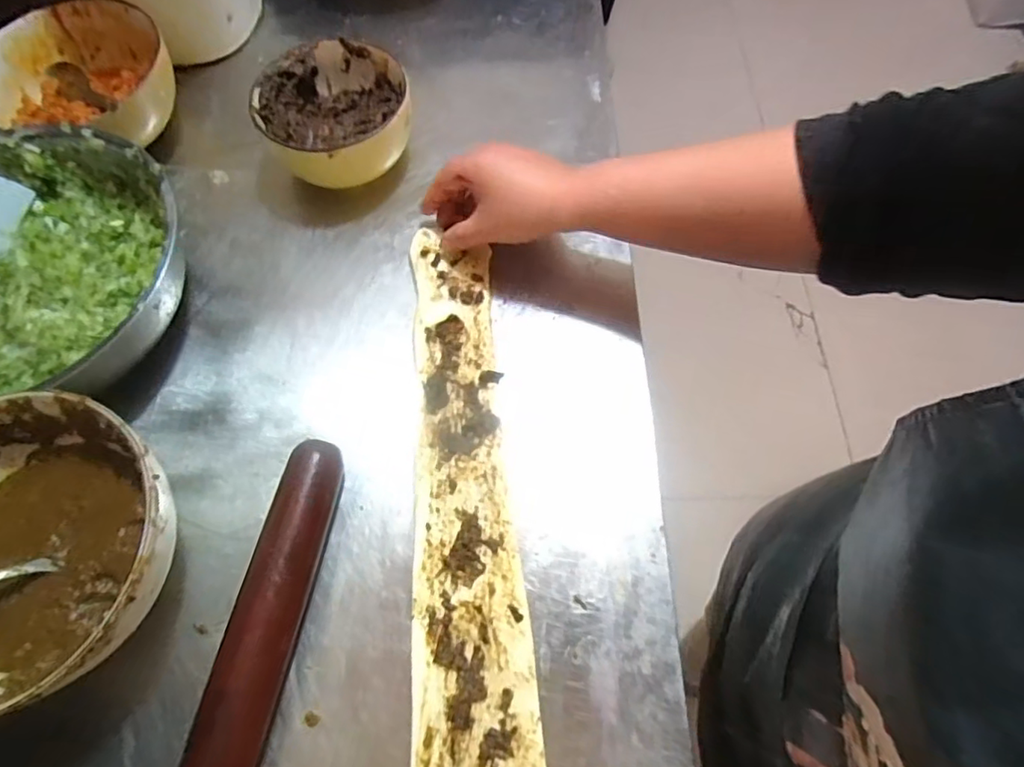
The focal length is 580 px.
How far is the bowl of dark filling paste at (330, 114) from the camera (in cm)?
49.8
